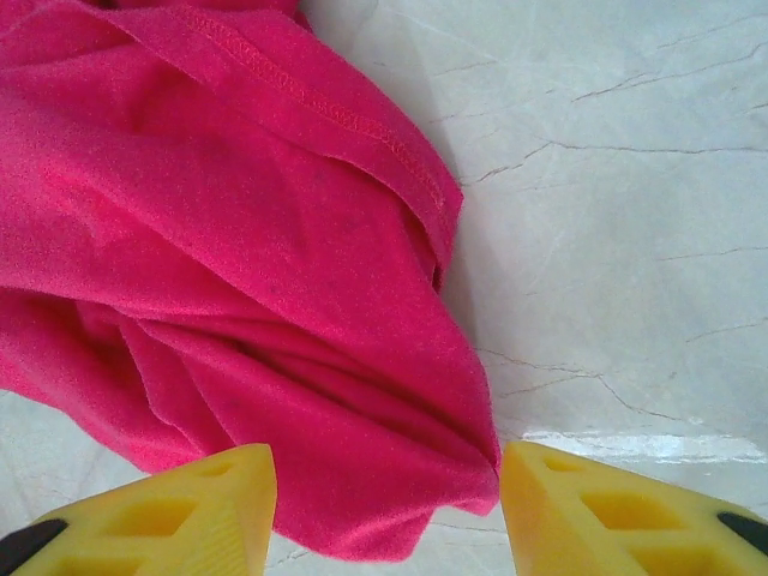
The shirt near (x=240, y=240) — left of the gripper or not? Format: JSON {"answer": true}
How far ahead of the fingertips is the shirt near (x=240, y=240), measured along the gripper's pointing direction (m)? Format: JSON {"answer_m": 0.082}
